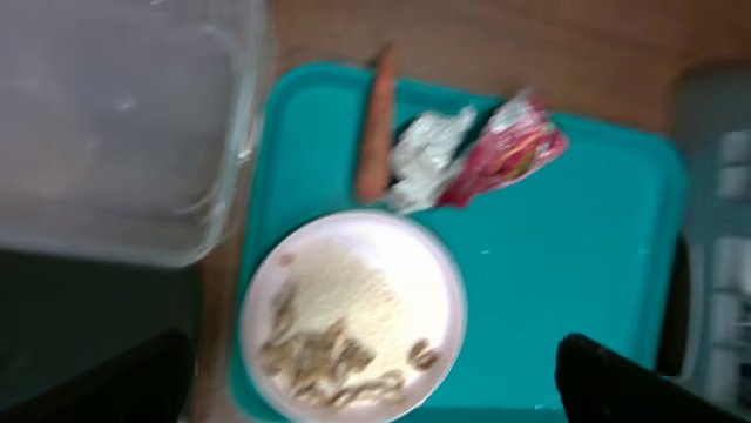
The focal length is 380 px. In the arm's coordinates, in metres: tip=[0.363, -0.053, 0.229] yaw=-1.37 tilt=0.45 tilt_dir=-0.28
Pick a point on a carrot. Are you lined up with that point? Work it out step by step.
Carrot: at (373, 122)
Where the gripper would land: (315, 236)
Error right in the picture: about 0.043 m
Error up in the picture: about 0.091 m
Picture right, in the arm's axes = (cos(yaw), sin(yaw)) = (cos(-1.37), sin(-1.37)) = (0.199, -0.980)
Picture up, in the arm's axes = (-sin(yaw), cos(yaw)) = (0.980, 0.199)
Move = error right * picture right + error up * picture up = 0.043 * (0.199, -0.980) + 0.091 * (0.980, 0.199) = (0.098, -0.024) m
Target = tip + move = (0.363, -0.053) + (0.098, -0.024) = (0.461, -0.077) m
Length of the move = sqrt(0.098^2 + (-0.024)^2) = 0.101 m
Lined up (within 0.02 m)? 0.101 >= 0.02, so no
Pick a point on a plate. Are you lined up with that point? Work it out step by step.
Plate: at (353, 310)
Where the gripper would land: (315, 236)
Error right in the picture: about 0.032 m
Error up in the picture: about -0.064 m
Picture right, in the arm's axes = (cos(yaw), sin(yaw)) = (cos(-1.37), sin(-1.37)) = (0.199, -0.980)
Picture up, in the arm's axes = (-sin(yaw), cos(yaw)) = (0.980, 0.199)
Move = error right * picture right + error up * picture up = 0.032 * (0.199, -0.980) + (-0.064) * (0.980, 0.199) = (-0.056, -0.044) m
Target = tip + move = (0.363, -0.053) + (-0.056, -0.044) = (0.307, -0.097) m
Length of the move = sqrt((-0.056)^2 + (-0.044)^2) = 0.071 m
Lined up (within 0.02 m)? 0.071 >= 0.02, so no
